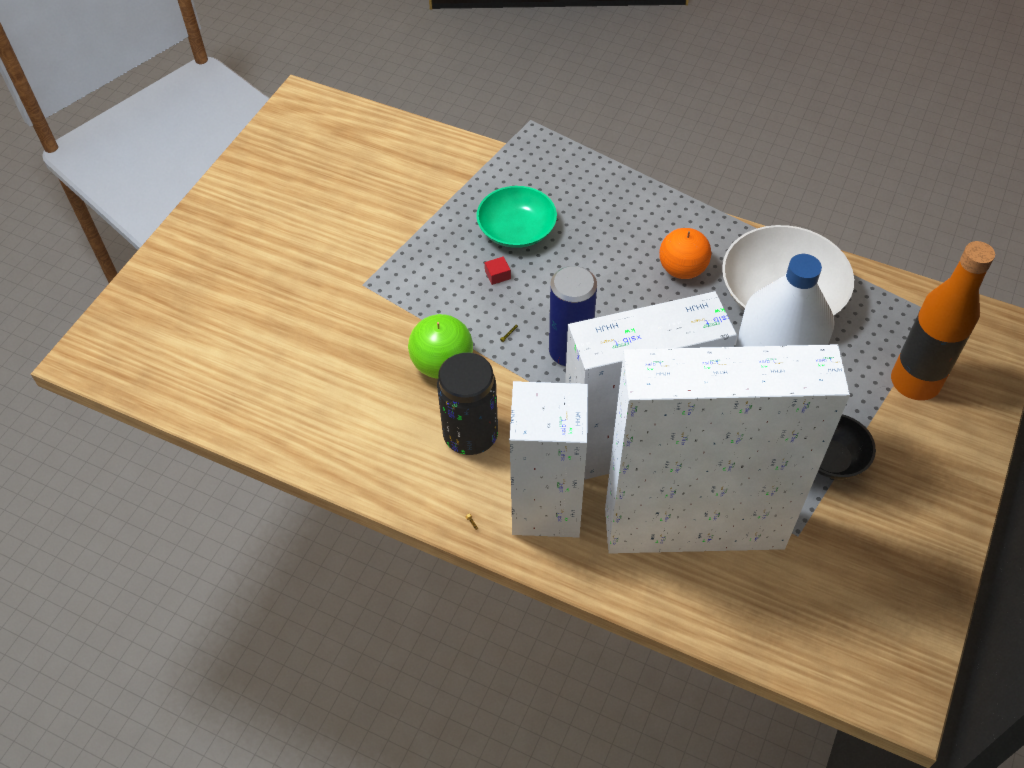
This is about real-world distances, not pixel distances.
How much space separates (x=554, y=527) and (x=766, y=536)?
227 mm

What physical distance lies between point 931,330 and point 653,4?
2283mm

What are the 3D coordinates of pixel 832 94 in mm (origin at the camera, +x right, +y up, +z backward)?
(872, 787, -3029)

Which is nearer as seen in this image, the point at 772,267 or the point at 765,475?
the point at 765,475

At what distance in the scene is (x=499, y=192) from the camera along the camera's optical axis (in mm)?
1494

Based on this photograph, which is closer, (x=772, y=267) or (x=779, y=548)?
(x=779, y=548)

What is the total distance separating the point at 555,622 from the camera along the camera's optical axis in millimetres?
2174

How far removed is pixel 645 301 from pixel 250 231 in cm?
53.5

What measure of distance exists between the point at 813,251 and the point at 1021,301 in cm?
144.2

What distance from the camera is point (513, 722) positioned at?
81.25 inches

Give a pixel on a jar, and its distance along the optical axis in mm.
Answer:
[468,403], 1202 mm

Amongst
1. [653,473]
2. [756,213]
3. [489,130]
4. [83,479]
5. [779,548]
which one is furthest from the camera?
[489,130]

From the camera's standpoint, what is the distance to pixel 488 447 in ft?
4.214

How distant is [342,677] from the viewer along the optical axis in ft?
6.945

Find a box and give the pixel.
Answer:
[719, 445]

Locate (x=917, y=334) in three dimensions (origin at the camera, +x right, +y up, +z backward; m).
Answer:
(0.457, 0.056, -1.254)

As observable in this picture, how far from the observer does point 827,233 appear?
2742 millimetres

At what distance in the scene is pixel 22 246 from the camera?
2751 millimetres

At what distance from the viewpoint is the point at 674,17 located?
126.97 inches
